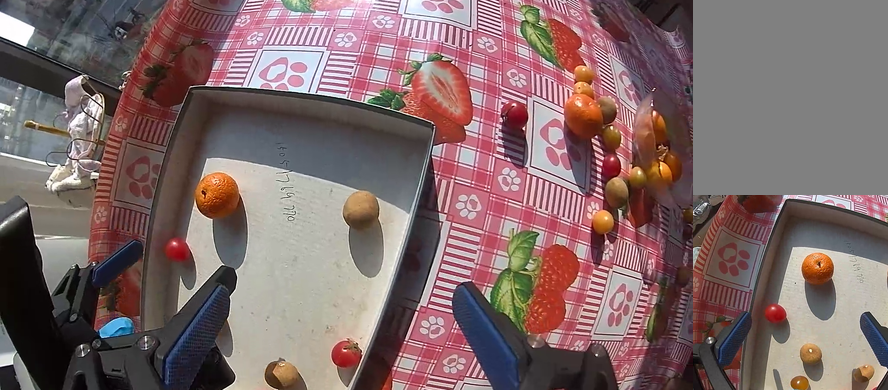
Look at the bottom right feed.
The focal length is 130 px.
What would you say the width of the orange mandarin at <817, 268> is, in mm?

It's about 36 mm across.

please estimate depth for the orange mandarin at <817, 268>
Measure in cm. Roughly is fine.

Around 14 cm.

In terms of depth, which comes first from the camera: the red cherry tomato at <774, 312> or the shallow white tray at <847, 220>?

Pretty sure it's the red cherry tomato.

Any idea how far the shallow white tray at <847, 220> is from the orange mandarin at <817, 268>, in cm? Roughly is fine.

Roughly 9 cm.

